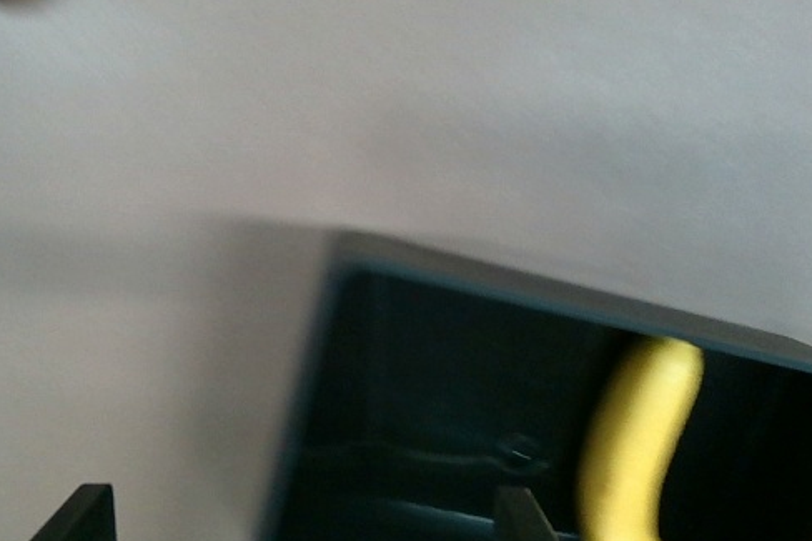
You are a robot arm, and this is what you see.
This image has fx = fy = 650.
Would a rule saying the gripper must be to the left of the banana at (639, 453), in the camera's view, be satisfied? yes
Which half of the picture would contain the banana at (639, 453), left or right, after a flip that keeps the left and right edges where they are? right
